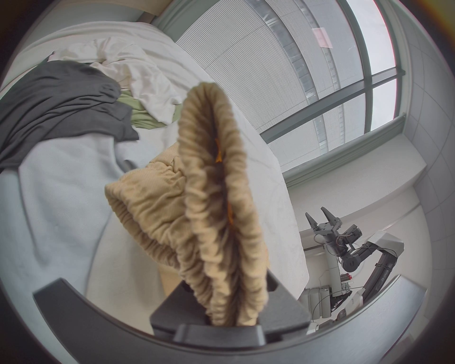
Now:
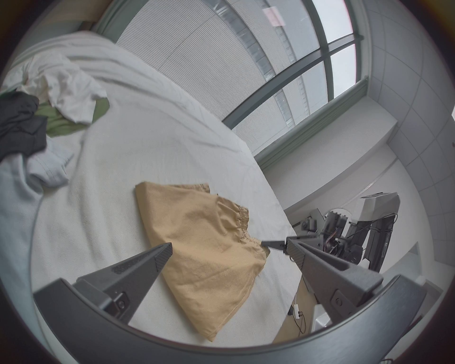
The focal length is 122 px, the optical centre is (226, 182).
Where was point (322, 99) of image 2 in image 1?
[359, 127]
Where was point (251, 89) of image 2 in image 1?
[292, 108]
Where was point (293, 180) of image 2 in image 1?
[315, 204]
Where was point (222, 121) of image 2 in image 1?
[260, 134]
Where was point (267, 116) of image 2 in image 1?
[303, 137]
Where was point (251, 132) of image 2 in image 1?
[285, 149]
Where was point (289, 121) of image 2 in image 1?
[322, 143]
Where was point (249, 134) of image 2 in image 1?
[282, 151]
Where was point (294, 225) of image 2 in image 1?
[305, 249]
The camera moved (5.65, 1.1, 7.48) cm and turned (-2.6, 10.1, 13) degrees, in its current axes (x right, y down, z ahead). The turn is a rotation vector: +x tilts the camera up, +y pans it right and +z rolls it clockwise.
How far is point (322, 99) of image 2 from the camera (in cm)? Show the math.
Same point in image 1: (359, 127)
Lens distortion: too large to triangulate
Depth ≈ 133.1 cm
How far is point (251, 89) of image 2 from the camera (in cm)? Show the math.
Same point in image 1: (292, 108)
Lens distortion: too large to triangulate
Depth ≈ 112.9 cm
